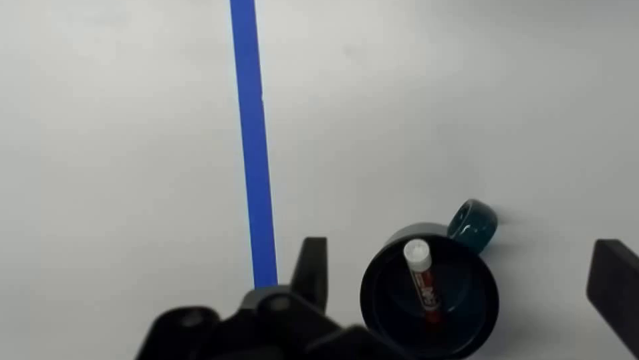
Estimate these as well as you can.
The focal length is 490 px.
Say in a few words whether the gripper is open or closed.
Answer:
It is open.
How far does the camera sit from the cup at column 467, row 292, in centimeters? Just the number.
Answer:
41.2
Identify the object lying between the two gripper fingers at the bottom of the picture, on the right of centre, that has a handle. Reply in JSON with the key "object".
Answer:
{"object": "mug"}
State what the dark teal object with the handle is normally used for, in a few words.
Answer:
holding drinks
